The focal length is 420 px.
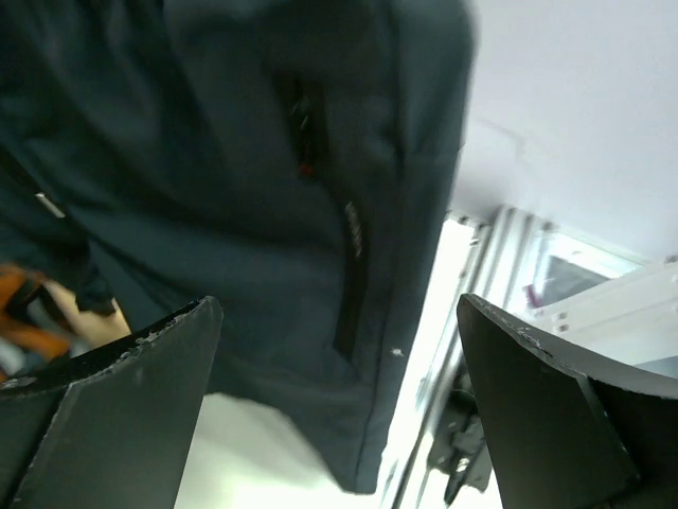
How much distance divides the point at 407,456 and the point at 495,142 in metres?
0.427

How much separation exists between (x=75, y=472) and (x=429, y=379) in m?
0.477

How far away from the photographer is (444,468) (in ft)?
1.470

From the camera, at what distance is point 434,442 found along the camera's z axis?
0.463 metres

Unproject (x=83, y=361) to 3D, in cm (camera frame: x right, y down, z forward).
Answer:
(-5.6, 2.2, 8.9)

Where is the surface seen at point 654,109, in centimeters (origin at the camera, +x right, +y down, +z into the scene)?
(35.1, -16.7, 46.2)

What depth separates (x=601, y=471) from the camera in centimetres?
6.9

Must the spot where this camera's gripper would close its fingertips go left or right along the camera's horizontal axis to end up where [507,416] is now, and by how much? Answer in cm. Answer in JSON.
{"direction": "right", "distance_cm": 4.5}

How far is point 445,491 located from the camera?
1.437ft

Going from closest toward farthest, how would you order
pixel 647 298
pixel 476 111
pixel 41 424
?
1. pixel 41 424
2. pixel 647 298
3. pixel 476 111

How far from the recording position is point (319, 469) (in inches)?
17.53

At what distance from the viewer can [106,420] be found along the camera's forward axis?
0.078 meters

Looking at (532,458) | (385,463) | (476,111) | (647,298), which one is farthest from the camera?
(476,111)

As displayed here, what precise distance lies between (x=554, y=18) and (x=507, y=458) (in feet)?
1.604

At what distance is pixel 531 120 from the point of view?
53.4cm

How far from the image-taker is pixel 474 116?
0.566 m

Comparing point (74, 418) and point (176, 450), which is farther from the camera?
point (176, 450)

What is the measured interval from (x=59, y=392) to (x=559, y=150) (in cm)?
61.0

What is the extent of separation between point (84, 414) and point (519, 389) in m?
0.092

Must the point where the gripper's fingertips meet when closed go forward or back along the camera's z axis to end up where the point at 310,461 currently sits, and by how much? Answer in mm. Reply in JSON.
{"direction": "forward", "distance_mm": 299}

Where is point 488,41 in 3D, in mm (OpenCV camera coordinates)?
(173, -255, 484)

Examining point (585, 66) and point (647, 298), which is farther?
point (585, 66)

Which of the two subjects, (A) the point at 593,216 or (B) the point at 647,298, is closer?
(B) the point at 647,298

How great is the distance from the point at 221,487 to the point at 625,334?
0.400 m

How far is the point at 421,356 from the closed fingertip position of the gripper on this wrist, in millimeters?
402

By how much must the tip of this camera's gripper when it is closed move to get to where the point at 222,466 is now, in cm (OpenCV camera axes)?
(-12.6, 20.5, 29.1)

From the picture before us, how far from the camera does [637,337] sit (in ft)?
0.895
